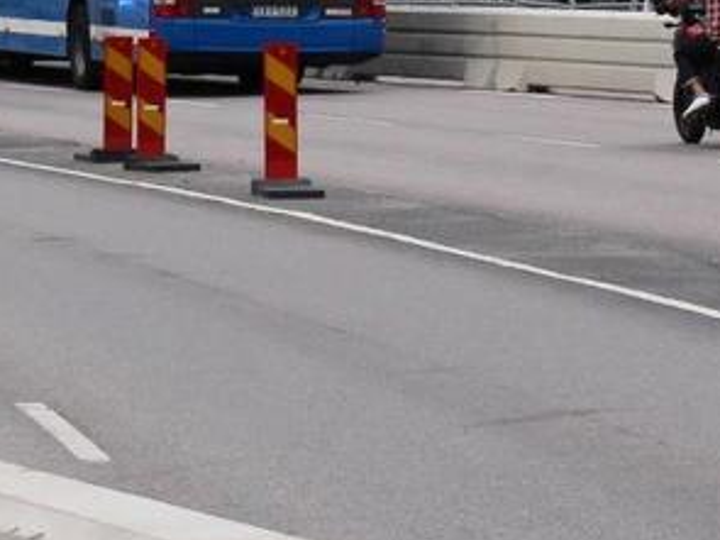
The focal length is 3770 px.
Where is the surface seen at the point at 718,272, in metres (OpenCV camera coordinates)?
(1.68, 0.01, 17.97)

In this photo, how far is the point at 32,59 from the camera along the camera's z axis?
4712cm

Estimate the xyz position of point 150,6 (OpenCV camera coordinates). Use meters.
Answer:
(-2.16, -2.72, 38.82)

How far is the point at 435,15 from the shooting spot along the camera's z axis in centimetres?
4213

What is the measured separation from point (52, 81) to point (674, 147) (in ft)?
54.1

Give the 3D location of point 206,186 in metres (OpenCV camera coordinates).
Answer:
(-0.98, -0.53, 24.02)

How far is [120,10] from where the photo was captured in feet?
129

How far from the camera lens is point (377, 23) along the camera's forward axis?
39725mm

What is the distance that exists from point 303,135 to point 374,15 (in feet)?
31.1

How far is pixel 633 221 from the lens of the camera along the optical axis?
21133 mm

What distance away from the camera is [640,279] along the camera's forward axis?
17.6 meters

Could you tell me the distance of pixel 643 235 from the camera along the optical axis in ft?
66.0

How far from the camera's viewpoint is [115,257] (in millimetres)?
18894

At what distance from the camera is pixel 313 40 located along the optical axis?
39.3 meters
